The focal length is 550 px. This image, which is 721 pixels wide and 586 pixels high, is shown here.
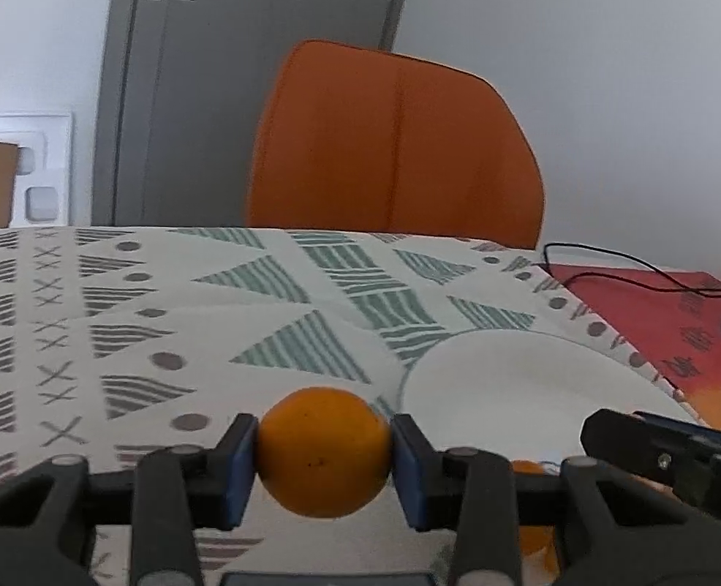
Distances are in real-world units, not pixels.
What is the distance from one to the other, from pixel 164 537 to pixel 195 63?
157.1cm

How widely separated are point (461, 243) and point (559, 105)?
2.366ft

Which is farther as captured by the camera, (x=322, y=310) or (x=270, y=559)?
(x=322, y=310)

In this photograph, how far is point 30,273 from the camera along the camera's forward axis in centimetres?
31.6

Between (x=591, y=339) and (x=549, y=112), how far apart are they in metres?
0.85

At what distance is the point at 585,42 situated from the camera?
987mm

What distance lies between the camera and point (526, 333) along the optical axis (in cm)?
32.6

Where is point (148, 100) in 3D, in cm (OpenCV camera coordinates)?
(-59.9, -55.2, 140.0)

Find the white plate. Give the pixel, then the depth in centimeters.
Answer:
(523,388), 31.0 centimeters

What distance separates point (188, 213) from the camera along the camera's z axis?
1.62 metres

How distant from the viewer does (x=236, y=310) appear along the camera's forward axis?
337 millimetres

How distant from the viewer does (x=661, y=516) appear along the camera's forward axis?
74 mm

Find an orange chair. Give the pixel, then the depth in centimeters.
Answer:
[395,150], 77.5 centimeters

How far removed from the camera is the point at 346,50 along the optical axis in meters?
0.70

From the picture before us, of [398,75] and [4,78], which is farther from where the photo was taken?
[4,78]

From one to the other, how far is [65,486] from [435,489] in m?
0.07

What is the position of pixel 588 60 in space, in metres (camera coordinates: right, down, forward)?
(0.479, -0.481, 0.988)

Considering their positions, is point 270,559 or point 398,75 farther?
point 398,75

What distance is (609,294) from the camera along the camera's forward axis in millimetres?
549
